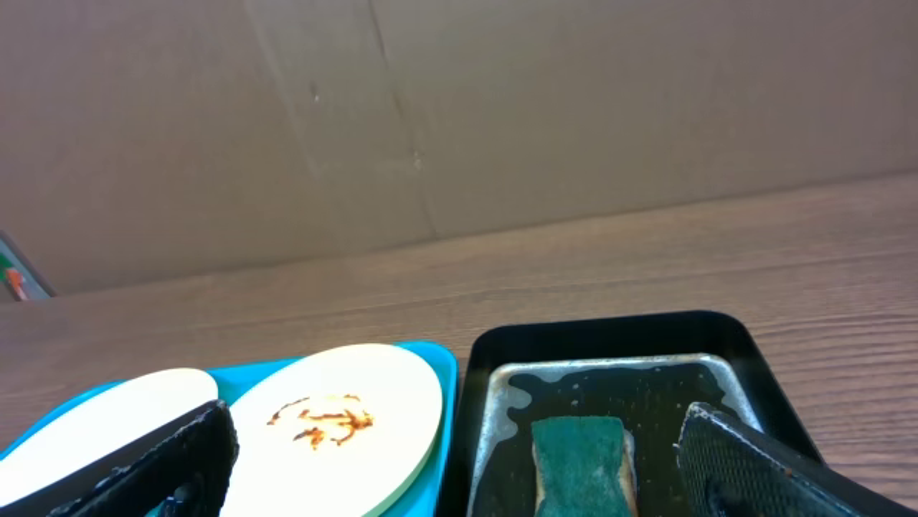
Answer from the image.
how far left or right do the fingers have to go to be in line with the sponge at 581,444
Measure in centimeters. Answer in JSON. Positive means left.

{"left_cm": -7.2}

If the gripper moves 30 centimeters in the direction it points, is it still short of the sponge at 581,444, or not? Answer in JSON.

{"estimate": false}

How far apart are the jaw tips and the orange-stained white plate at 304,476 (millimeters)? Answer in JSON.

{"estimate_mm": 278}

